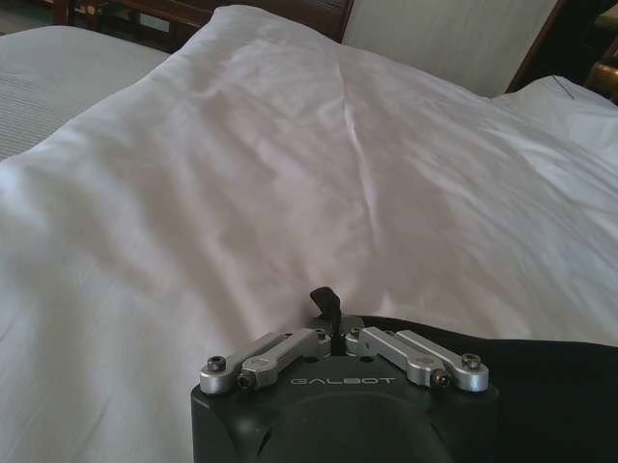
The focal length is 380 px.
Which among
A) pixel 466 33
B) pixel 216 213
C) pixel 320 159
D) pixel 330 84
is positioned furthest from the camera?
pixel 466 33

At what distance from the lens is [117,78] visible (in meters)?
0.915

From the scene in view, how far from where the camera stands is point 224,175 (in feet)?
1.109

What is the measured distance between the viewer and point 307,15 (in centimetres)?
253.5

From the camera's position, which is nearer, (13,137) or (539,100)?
(13,137)

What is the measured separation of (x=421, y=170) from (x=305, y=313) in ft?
1.095

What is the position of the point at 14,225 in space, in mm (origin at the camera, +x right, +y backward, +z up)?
(-166, -210, 7)

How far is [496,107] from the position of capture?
1.199m

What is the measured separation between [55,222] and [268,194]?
0.162m

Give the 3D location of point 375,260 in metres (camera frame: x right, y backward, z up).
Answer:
(0.049, -0.289, -0.018)

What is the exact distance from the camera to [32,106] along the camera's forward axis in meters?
0.691

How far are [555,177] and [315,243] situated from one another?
580 mm

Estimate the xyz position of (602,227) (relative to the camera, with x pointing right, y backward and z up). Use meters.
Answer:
(0.418, -0.543, 0.015)

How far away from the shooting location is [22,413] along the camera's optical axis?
0.450 feet

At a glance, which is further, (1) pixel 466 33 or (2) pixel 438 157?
(1) pixel 466 33

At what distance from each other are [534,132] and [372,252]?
2.732ft

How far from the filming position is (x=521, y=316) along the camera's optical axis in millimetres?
317

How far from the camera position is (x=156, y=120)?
0.383 m

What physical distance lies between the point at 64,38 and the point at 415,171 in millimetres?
1083

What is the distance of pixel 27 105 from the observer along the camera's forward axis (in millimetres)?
686

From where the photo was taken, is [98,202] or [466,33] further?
[466,33]

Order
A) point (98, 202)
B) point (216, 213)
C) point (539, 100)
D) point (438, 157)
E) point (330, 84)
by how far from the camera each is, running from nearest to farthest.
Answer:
point (98, 202) < point (216, 213) < point (438, 157) < point (330, 84) < point (539, 100)

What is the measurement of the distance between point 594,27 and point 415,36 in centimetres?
127.7
